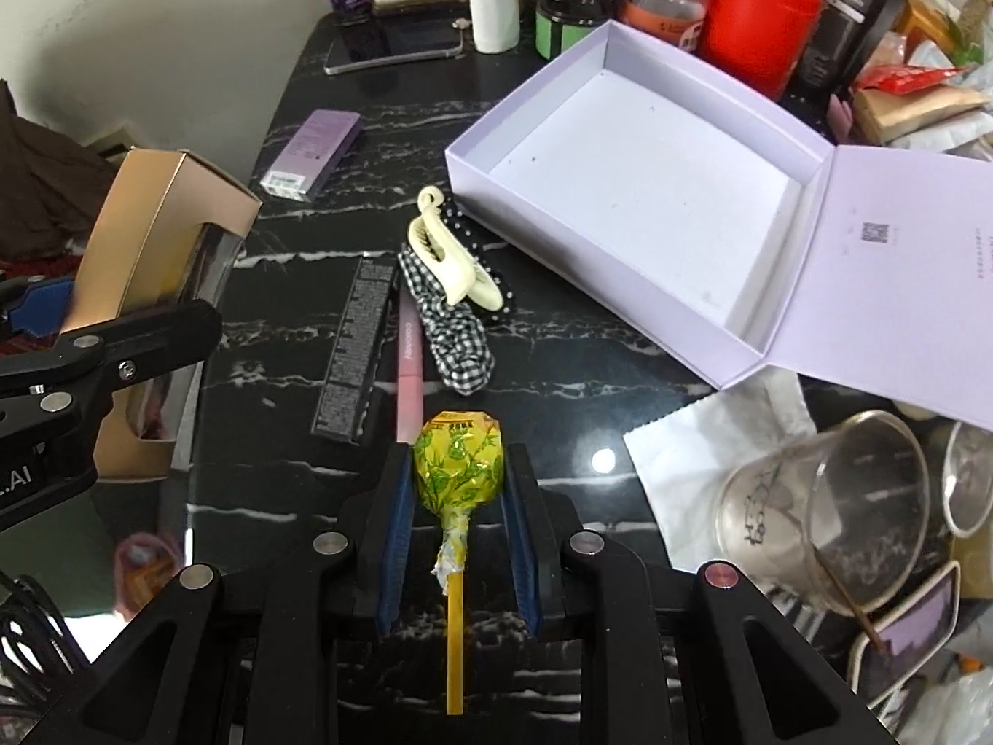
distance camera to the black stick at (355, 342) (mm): 260
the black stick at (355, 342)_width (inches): 1
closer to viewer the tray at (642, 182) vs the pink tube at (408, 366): pink tube
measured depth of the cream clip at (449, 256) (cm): 25
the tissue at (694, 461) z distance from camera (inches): 9
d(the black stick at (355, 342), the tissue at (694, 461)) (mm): 212
